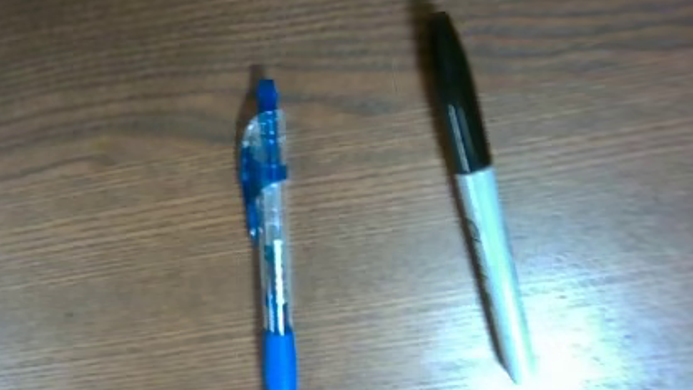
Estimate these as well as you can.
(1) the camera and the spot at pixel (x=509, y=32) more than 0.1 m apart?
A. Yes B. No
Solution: A
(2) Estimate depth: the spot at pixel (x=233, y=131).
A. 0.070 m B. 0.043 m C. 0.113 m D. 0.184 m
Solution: D
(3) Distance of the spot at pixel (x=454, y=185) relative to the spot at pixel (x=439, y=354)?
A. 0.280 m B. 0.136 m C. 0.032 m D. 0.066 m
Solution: D
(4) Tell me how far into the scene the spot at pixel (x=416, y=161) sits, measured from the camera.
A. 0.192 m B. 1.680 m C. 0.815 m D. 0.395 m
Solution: A
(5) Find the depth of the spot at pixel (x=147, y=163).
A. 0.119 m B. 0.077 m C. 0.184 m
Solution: C
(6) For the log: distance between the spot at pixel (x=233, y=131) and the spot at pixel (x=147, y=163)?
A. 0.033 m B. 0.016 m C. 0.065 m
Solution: A
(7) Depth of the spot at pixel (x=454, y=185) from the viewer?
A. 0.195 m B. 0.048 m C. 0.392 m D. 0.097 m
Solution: A
